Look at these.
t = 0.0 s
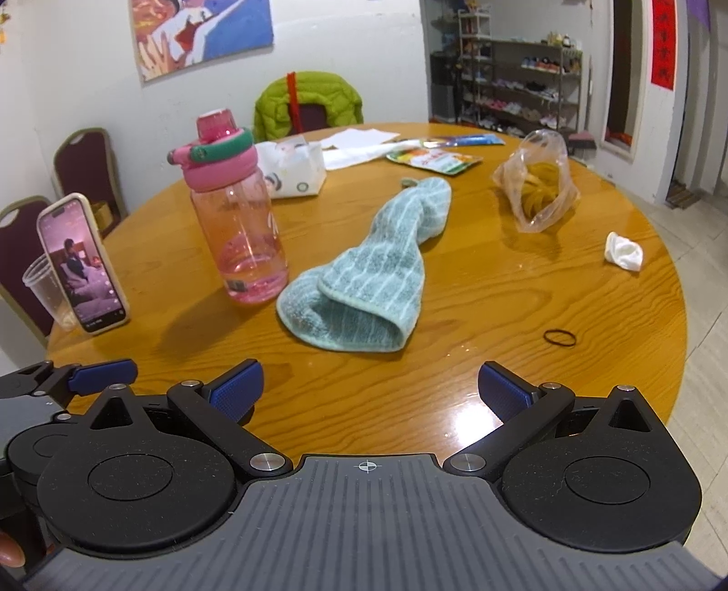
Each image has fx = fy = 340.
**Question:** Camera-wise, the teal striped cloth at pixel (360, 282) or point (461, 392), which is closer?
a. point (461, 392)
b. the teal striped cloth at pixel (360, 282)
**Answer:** a. point (461, 392)

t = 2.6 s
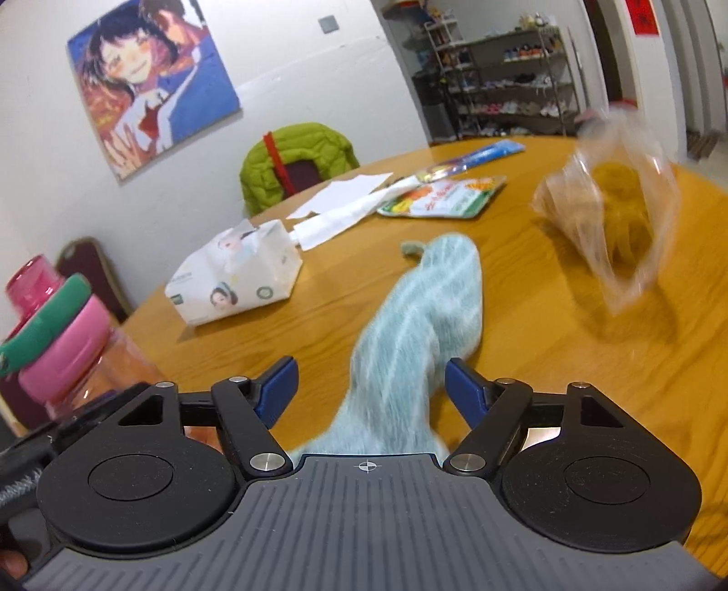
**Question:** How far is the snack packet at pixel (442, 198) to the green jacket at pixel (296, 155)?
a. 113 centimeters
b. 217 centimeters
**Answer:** a. 113 centimeters

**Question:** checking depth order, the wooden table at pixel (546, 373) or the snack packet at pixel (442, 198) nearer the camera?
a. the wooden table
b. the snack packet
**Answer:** a. the wooden table

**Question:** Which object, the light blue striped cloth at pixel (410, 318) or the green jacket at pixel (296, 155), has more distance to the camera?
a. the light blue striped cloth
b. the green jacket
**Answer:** b. the green jacket

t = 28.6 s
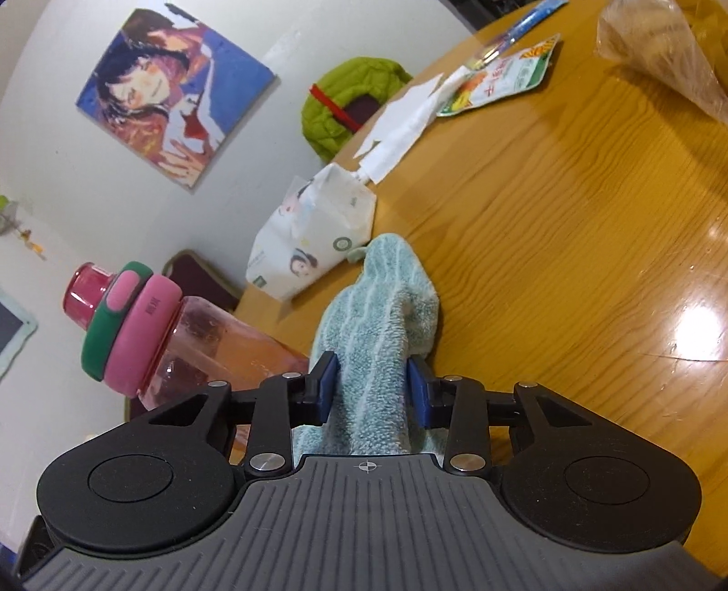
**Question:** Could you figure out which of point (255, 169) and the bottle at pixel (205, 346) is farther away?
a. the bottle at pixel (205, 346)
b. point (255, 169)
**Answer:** b. point (255, 169)

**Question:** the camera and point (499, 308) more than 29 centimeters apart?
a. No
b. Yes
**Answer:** a. No

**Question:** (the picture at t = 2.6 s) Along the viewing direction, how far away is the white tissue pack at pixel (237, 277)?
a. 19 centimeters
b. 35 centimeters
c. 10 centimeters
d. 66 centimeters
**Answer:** b. 35 centimeters

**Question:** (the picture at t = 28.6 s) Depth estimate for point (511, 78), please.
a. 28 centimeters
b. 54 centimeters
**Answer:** a. 28 centimeters

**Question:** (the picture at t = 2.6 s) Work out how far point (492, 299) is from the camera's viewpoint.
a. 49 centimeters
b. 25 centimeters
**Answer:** b. 25 centimeters

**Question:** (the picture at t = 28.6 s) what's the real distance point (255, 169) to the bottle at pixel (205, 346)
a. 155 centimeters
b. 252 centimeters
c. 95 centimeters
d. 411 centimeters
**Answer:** a. 155 centimeters

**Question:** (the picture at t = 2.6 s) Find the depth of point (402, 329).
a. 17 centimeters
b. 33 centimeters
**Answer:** a. 17 centimeters

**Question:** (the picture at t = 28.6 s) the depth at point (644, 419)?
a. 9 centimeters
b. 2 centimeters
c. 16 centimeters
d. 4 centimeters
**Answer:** a. 9 centimeters

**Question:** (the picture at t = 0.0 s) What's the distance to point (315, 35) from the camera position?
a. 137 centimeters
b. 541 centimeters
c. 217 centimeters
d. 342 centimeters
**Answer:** a. 137 centimeters

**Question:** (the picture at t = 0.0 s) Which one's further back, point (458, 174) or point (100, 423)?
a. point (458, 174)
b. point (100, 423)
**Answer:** a. point (458, 174)

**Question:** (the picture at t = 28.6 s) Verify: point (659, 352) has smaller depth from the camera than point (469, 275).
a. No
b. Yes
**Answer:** b. Yes

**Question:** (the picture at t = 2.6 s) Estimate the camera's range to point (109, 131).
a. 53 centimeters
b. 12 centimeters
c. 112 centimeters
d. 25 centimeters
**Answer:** c. 112 centimeters

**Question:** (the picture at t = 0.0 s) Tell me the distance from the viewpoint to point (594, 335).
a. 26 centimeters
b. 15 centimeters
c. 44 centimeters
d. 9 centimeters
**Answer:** a. 26 centimeters

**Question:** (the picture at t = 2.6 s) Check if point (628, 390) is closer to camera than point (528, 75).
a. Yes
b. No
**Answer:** a. Yes

